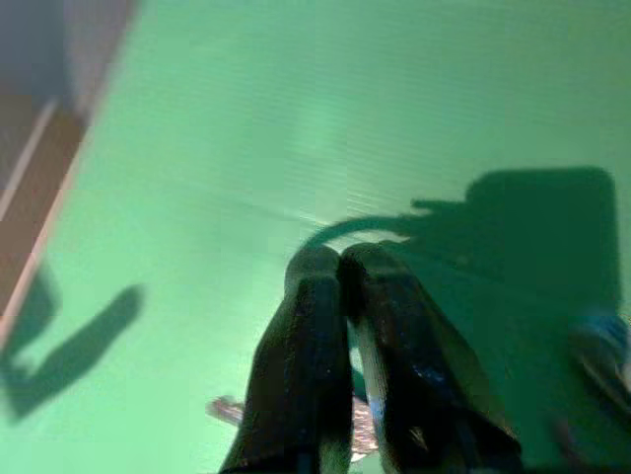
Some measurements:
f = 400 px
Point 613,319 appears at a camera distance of 4.9 inches.
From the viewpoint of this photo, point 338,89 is 6.2 inches away.
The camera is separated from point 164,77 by 6.8 inches.
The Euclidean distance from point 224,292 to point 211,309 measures 0.3 inches.
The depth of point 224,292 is 6.0 inches.
